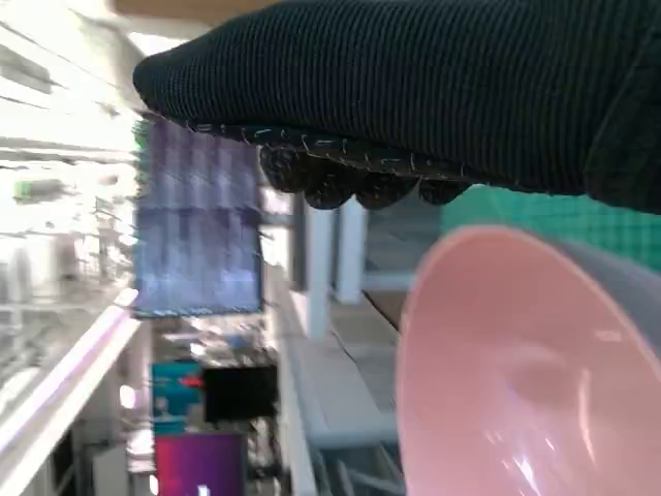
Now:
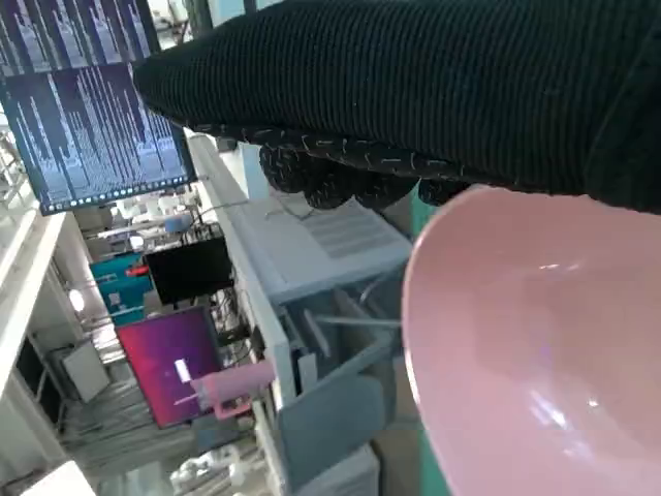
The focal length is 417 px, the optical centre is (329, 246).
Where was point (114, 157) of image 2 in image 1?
[201, 280]
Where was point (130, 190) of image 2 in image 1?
[206, 310]
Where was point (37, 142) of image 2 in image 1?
[147, 258]
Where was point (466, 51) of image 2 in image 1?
on the gripper
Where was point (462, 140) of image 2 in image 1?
on the gripper
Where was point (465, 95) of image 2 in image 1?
on the gripper
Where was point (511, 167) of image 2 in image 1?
on the gripper
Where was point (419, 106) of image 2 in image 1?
on the gripper
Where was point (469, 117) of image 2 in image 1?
on the gripper
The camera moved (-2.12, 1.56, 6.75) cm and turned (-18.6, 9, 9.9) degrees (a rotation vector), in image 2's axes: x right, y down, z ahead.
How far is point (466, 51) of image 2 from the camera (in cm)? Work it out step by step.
In image 1: it moves with the camera, so can't triangulate
Estimated depth ≈ 5.5 cm
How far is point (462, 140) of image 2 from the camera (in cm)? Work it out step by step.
In image 1: it moves with the camera, so can't triangulate
Estimated depth ≈ 5.9 cm
